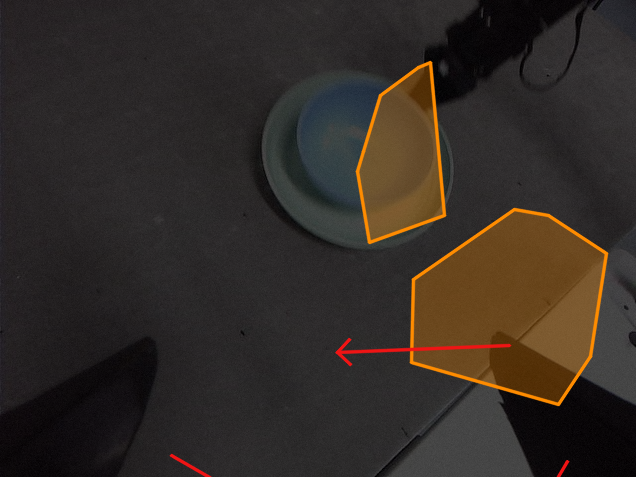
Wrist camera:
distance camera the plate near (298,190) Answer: Around 46.7 centimeters
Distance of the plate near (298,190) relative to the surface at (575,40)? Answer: Around 63.4 centimeters
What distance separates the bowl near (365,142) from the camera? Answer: Around 51.5 centimeters
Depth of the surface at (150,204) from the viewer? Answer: Around 42.9 centimeters
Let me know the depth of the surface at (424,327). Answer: Around 42.8 centimeters
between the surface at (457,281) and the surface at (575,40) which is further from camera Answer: The surface at (575,40)
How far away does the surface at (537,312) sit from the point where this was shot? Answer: Around 46.6 centimeters
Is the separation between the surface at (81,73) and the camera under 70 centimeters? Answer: Yes
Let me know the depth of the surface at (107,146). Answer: Around 45.3 centimeters
